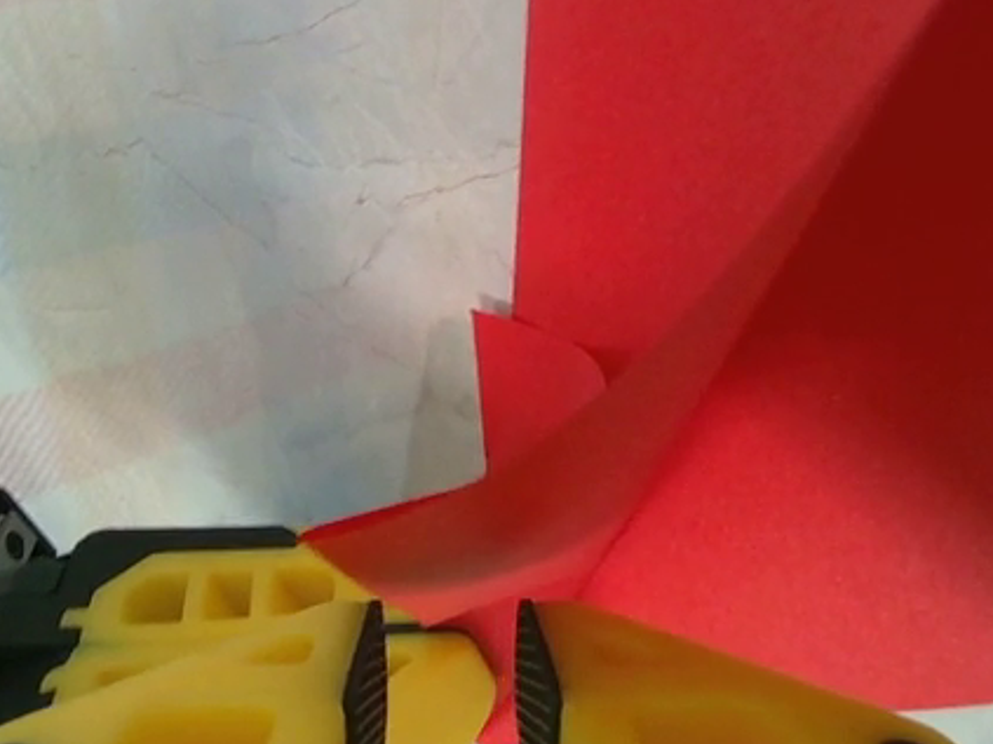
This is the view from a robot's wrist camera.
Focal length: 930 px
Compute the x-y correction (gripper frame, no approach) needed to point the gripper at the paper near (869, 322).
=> Right: 4.4cm, then up: 2.7cm.
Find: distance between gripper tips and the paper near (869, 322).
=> 5.5cm.
